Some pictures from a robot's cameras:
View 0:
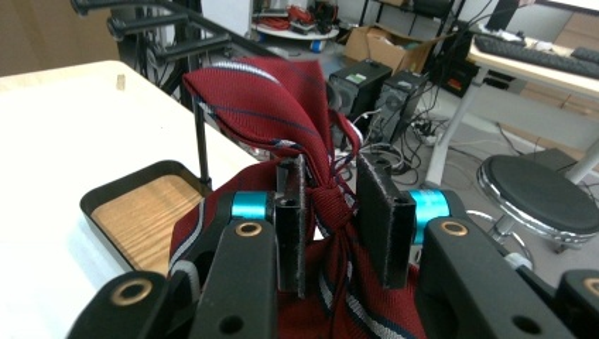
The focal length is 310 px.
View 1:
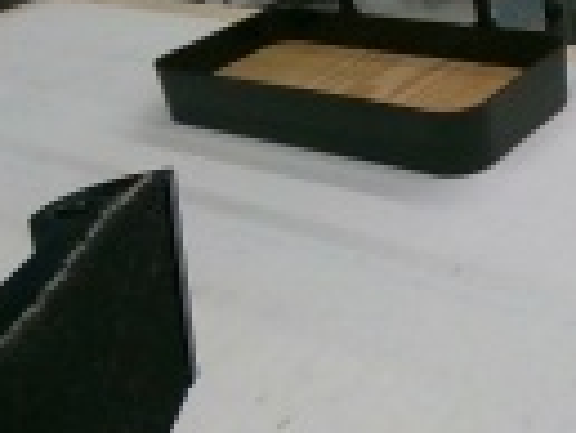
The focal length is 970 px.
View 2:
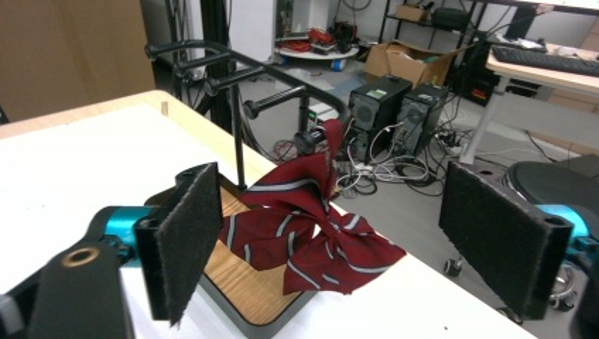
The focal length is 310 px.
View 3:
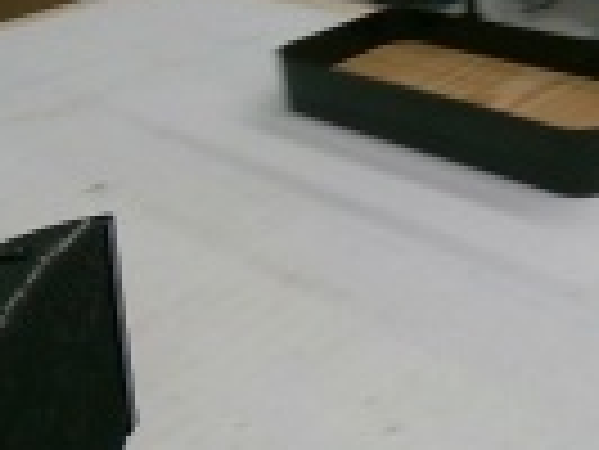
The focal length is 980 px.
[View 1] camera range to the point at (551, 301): 309 millimetres
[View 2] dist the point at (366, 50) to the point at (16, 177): 3157 millimetres
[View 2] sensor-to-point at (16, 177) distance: 390 millimetres
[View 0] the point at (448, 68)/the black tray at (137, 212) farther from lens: the point at (448, 68)
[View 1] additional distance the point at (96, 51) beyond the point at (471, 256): 315 millimetres
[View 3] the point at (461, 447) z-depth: 265 millimetres
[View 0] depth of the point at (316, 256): 106 millimetres
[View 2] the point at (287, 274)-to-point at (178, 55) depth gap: 939 millimetres
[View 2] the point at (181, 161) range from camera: 445 millimetres
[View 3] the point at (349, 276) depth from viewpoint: 355 millimetres
